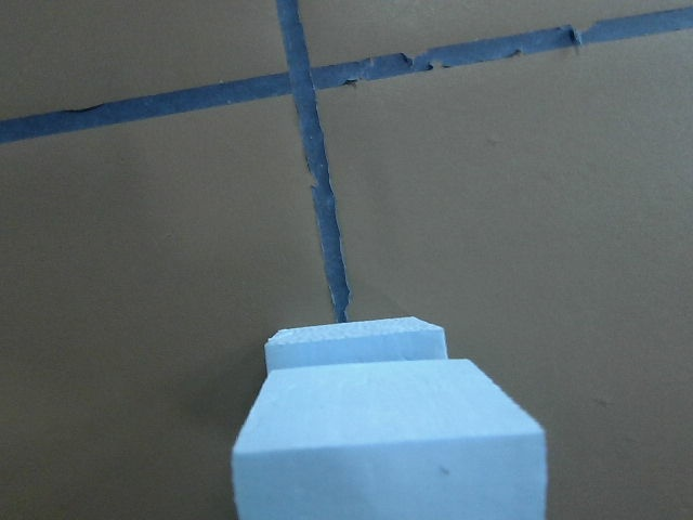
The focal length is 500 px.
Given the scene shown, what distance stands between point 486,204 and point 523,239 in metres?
0.023

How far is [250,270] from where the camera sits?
0.220 m

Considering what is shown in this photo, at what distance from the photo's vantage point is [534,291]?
225 millimetres

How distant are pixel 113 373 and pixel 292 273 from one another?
0.289 ft

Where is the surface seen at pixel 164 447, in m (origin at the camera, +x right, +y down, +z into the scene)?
(-0.079, 0.080, 0.216)

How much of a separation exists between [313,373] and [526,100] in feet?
0.536

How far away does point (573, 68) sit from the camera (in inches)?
9.03

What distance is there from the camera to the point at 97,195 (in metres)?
0.219

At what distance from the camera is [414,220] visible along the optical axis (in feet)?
0.735

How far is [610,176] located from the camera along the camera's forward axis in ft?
0.750

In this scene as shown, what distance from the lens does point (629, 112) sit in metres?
0.230

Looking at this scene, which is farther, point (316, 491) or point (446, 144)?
point (446, 144)

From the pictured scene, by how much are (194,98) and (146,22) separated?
1.58 inches

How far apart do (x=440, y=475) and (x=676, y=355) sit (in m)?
0.185

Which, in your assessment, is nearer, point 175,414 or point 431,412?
point 431,412

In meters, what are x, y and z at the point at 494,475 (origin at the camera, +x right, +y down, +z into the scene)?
(0.028, 0.041, 0.097)

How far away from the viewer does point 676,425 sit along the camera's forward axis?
0.226m

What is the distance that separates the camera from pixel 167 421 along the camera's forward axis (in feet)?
0.711

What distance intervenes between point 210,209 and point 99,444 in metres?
0.112

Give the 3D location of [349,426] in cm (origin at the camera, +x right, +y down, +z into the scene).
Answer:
(0.0, 3.4, 10.5)
